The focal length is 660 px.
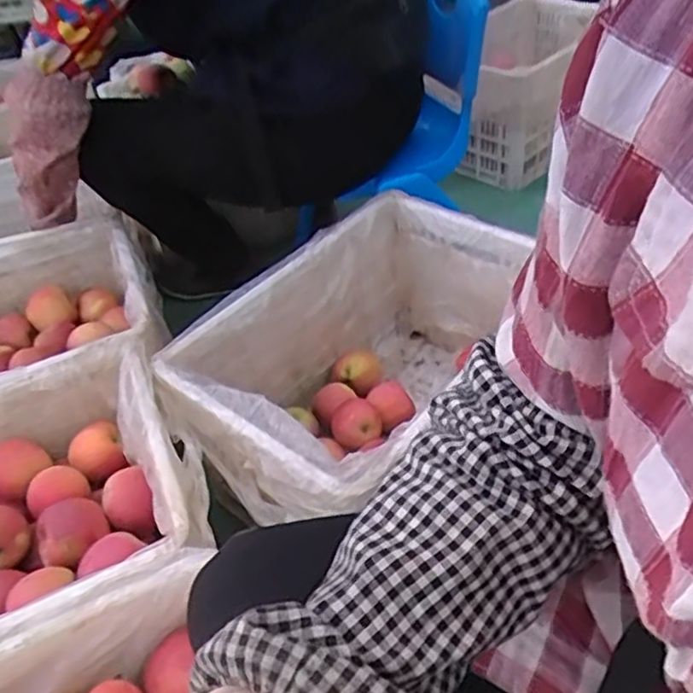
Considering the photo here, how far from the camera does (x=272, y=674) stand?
271 mm

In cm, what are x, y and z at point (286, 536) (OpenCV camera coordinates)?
(-4.8, 15.1, 52.7)

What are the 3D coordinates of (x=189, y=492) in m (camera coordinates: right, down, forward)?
(-0.169, 0.157, 0.712)

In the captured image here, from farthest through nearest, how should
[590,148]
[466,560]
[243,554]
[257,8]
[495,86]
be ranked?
[495,86], [257,8], [243,554], [466,560], [590,148]

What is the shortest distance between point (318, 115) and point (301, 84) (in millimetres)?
71

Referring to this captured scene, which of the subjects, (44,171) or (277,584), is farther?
(44,171)

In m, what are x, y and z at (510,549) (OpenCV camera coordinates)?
(0.082, 0.101, 0.331)

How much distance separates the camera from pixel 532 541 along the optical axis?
0.334 m

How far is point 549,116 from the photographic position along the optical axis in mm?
1577

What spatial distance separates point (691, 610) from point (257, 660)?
16.5 centimetres

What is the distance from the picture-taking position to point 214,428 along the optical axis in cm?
80.9

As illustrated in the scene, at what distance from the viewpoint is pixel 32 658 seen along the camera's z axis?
22.72 inches

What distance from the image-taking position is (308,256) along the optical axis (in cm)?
99.2

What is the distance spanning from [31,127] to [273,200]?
37.6 centimetres

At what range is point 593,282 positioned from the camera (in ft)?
0.834

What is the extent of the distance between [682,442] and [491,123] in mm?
1465

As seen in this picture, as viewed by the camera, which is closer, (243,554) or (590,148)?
(590,148)

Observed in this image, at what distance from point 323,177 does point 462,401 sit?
89.2 centimetres

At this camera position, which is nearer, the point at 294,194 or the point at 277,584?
the point at 277,584

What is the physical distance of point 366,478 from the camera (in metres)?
0.662

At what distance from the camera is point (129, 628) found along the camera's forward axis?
614 millimetres

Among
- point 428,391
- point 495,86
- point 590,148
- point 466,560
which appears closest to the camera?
point 590,148

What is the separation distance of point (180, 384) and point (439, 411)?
458 millimetres
